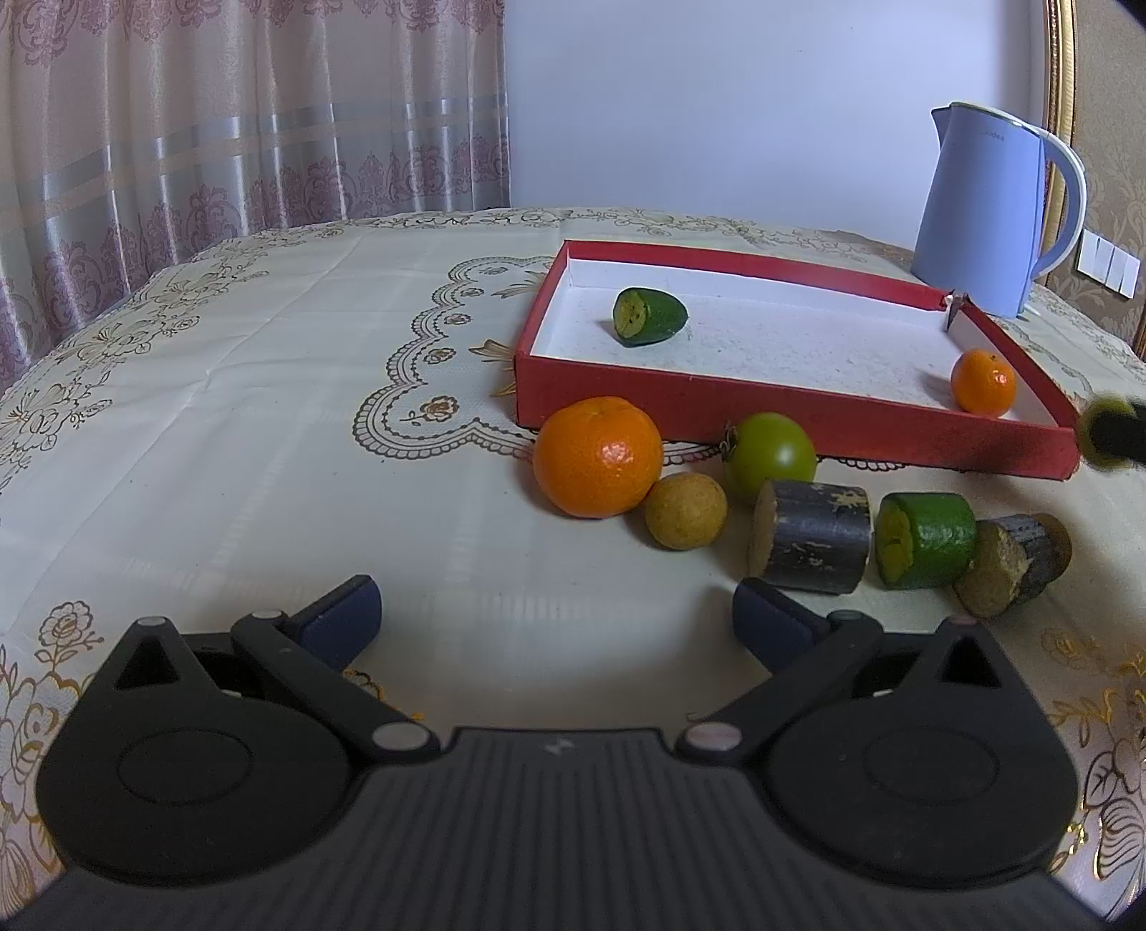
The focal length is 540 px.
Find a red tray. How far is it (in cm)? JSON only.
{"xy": [853, 354], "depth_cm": 29.5}
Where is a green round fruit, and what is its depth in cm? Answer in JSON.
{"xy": [766, 447], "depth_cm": 17.3}
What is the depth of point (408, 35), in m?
0.840
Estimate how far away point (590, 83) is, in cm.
100.4
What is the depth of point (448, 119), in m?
1.034
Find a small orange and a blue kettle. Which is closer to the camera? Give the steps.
Small orange: at (599, 454), depth ~ 16.7 cm
Blue kettle: at (980, 230), depth ~ 39.4 cm
Compare the depths: 16.7 < 39.4
Answer: small orange
